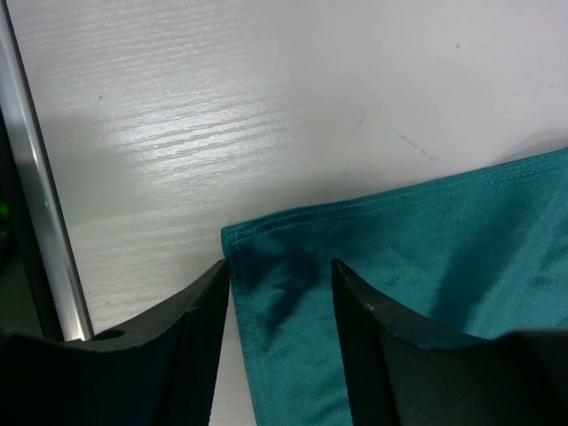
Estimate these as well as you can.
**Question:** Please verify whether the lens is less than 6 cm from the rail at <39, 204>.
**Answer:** no

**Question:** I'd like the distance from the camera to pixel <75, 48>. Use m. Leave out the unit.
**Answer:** 0.137

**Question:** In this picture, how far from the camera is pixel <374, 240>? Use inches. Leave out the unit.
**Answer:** 6.2

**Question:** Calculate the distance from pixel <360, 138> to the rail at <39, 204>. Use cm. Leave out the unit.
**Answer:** 13.6

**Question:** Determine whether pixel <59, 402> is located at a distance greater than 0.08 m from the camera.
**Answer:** no

